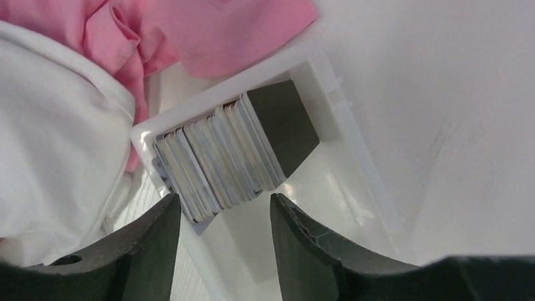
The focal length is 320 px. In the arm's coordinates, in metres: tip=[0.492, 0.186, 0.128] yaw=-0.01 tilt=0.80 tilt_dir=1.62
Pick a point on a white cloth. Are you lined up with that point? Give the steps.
White cloth: at (25, 112)
Spot straight below the gripper: (228, 186)
Error right in the picture ≈ -0.137 m
Error up in the picture ≈ 0.047 m
Picture right, in the arm's axes = (cos(yaw), sin(yaw)) = (cos(-0.01), sin(-0.01)) = (1.000, -0.010)
Picture up, in the arm's axes = (-sin(yaw), cos(yaw)) = (0.010, 1.000)
Move = error right * picture right + error up * picture up = -0.137 * (1.000, -0.010) + 0.047 * (0.010, 1.000) = (-0.137, 0.048) m
New position = tip + move = (0.492, 0.186) + (-0.137, 0.048) = (0.355, 0.234) m
Distance to move = sqrt((-0.137)^2 + 0.048^2) = 0.145 m
Lined up (within 0.02 m)? 0.145 >= 0.02, so no
